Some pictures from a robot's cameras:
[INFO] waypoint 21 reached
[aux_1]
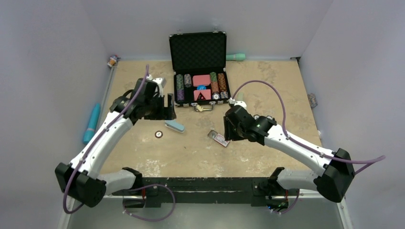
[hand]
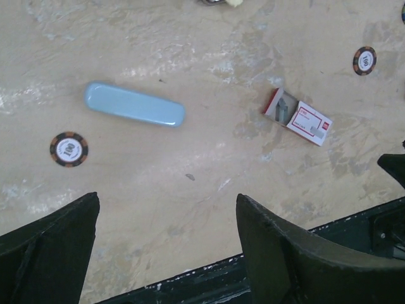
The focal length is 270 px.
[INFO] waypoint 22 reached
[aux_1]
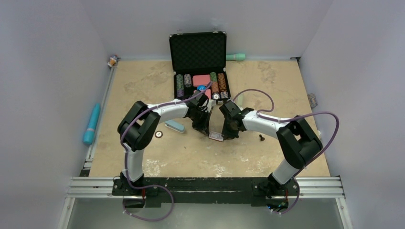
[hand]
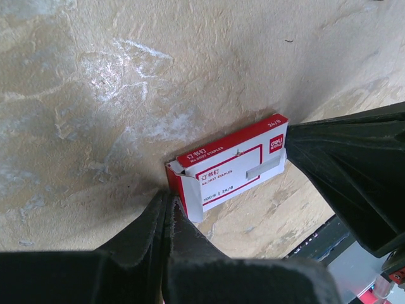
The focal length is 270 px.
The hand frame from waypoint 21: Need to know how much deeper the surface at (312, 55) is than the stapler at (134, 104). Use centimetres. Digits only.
11.1
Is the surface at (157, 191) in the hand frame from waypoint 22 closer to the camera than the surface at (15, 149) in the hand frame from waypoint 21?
Yes.
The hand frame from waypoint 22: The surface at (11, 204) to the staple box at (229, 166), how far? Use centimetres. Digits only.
10.2
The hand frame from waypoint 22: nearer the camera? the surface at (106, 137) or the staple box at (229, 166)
surface at (106, 137)
